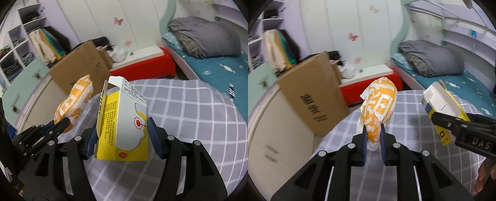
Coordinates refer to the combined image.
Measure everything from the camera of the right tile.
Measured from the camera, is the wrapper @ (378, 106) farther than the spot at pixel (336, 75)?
no

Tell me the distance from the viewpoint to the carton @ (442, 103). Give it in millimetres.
around 122 mm

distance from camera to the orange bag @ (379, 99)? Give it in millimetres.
around 142 mm

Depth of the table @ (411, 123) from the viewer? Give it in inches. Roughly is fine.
around 8 in

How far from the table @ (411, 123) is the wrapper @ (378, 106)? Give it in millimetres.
around 118 mm

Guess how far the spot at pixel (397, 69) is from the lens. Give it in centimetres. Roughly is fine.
around 124 cm

